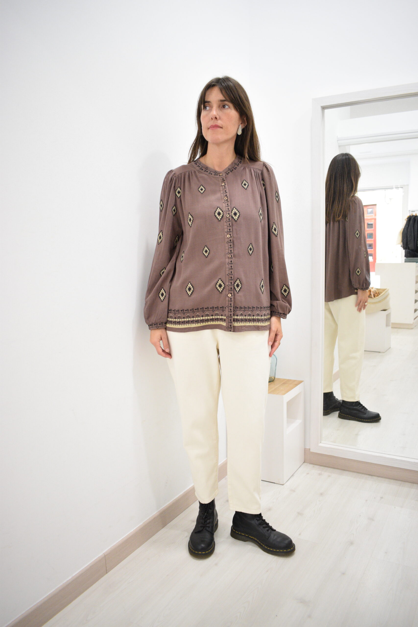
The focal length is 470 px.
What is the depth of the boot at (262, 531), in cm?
178.4
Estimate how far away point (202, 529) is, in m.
1.766
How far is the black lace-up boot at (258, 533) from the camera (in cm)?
178.4
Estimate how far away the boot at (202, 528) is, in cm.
181.8
